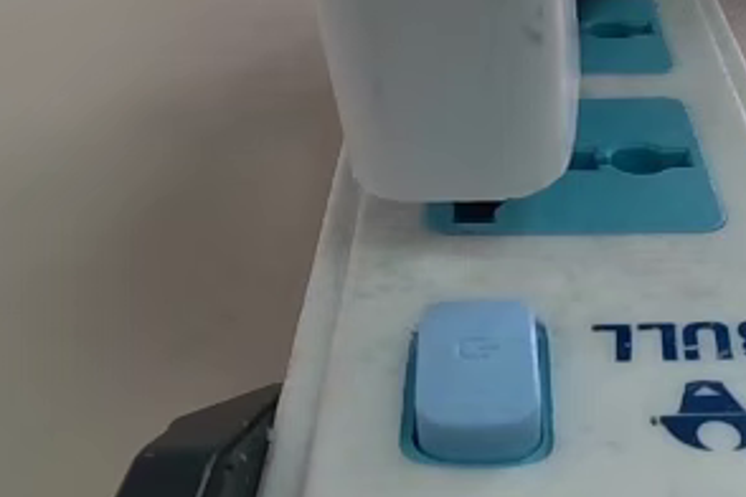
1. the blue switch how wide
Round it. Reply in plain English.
A gripper closing on the blue switch needs an opening of about 1 centimetre.
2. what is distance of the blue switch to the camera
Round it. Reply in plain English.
The blue switch is at a depth of 9 centimetres.
